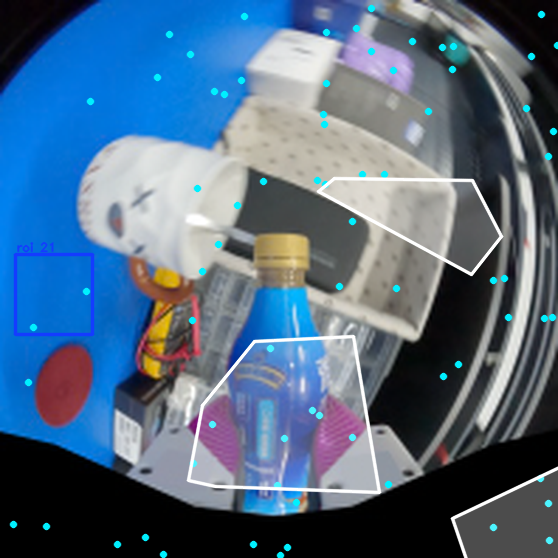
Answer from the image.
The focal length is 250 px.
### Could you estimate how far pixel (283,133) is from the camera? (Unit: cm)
~36.0 cm

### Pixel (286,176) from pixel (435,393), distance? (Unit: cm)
~42.5 cm

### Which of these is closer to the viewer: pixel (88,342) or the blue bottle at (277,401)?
the blue bottle at (277,401)

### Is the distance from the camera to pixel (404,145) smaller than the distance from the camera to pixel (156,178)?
no

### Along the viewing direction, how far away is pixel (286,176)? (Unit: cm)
~37.3 cm

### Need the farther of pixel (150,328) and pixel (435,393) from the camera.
pixel (435,393)

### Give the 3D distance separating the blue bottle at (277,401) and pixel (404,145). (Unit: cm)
~45.9 cm

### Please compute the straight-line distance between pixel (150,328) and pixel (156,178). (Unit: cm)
~20.1 cm

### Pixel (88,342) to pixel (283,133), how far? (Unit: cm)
~39.9 cm

